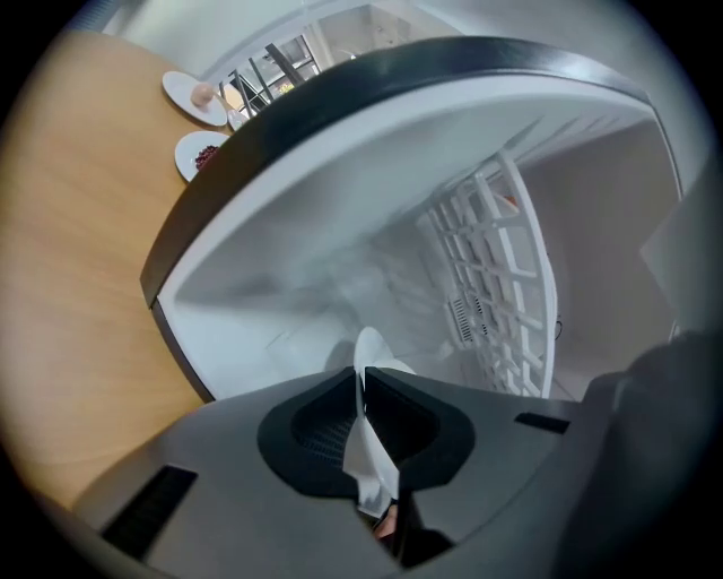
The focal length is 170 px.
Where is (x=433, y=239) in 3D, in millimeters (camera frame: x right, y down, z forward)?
(104, -65, 222)

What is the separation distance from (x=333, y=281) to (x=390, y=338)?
0.124m

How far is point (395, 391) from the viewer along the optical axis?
0.238 feet

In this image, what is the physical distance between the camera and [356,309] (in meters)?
0.252

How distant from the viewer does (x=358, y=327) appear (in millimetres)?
247

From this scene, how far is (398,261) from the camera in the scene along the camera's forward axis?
9.19 inches

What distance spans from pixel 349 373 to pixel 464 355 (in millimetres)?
253

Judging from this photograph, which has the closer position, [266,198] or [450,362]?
[266,198]

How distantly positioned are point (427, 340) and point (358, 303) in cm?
12.5

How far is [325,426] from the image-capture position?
7.0 cm

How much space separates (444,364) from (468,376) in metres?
0.060

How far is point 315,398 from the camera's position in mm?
64

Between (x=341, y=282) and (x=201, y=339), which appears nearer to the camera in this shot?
(x=201, y=339)

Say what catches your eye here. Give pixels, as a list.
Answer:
- white wire shelf [502,266]

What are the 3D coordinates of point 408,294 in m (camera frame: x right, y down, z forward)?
(0.073, 0.012, 0.241)

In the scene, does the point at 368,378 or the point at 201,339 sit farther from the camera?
the point at 368,378

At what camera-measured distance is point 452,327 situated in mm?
245

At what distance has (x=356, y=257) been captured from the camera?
23.6 cm
